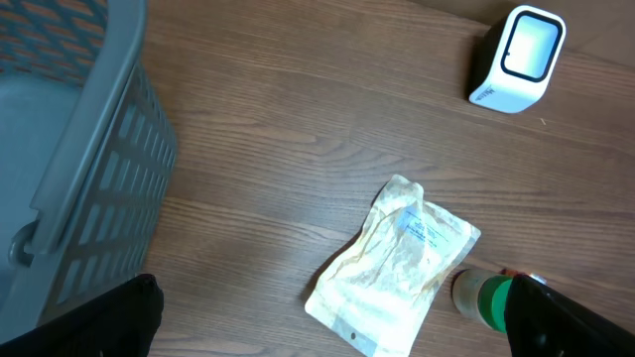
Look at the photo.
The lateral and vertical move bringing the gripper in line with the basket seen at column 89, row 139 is 11 centimeters to the left and 2 centimeters up.
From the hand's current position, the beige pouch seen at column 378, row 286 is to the right.
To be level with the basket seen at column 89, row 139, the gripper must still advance 8 centimeters.
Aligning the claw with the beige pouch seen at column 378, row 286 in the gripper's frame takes 8 centimeters to the right and 23 centimeters down.
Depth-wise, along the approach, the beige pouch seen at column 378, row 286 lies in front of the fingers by 24 centimeters.
